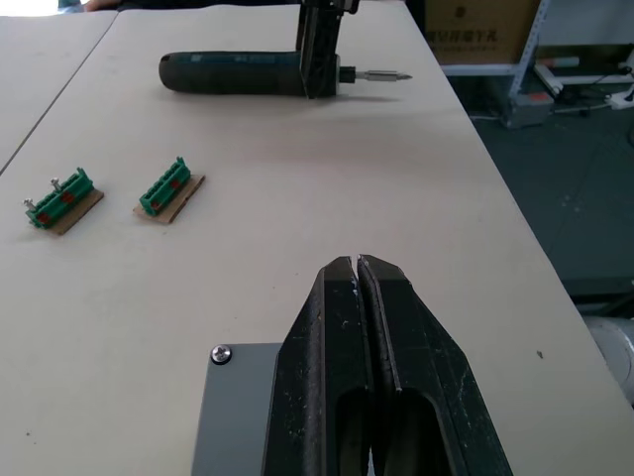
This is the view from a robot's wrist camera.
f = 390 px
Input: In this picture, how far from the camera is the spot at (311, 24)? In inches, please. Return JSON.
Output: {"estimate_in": 12.2}
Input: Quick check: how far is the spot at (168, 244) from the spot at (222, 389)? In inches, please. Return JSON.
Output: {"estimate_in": 5.8}
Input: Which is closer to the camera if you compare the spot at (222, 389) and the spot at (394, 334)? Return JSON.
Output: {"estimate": "spot at (394, 334)"}
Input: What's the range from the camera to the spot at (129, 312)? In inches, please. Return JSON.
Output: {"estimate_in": 8.8}
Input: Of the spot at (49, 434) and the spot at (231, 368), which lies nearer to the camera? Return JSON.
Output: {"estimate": "spot at (231, 368)"}
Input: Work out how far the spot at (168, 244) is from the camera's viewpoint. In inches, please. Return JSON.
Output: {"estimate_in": 10.1}
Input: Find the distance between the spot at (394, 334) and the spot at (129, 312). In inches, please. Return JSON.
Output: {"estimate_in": 7.9}
